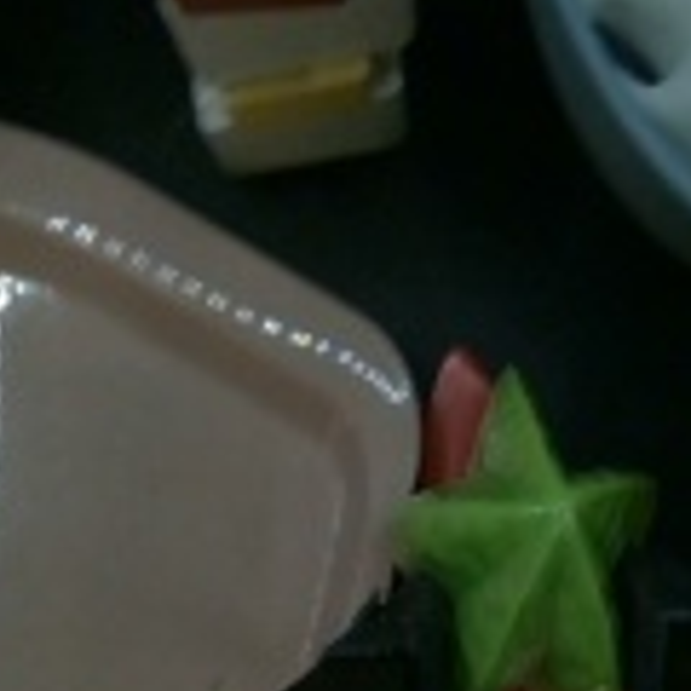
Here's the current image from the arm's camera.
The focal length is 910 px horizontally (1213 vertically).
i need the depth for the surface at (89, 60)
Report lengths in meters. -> About 0.189 meters from the camera.
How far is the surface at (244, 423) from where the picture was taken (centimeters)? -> Roughly 17.4 centimeters from the viewpoint.
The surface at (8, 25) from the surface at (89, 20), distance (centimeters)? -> approx 1.6 centimeters
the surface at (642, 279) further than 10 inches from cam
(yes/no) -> No.
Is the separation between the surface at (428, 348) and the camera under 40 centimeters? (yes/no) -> Yes.
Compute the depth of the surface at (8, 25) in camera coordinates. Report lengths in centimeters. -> 19.2 centimeters from the camera.
